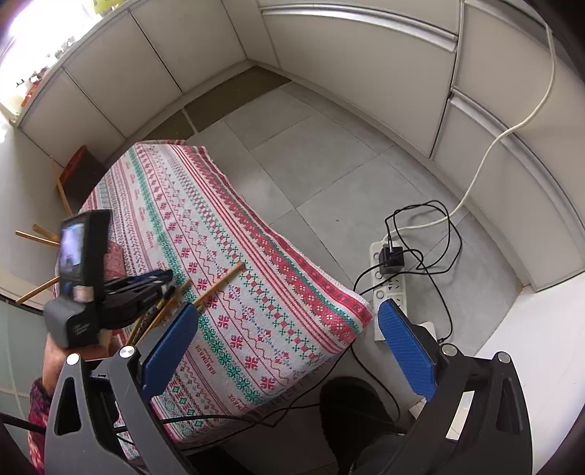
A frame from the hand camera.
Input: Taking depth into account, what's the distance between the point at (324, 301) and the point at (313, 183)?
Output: About 43.1 centimeters
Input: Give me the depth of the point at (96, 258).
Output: About 13.5 centimeters
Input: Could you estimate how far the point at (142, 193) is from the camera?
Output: About 37.9 centimeters
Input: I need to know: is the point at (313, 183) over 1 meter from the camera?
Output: No
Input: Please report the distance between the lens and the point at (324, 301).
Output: About 23.5 centimeters
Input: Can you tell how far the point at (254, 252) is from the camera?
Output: About 26.3 centimeters
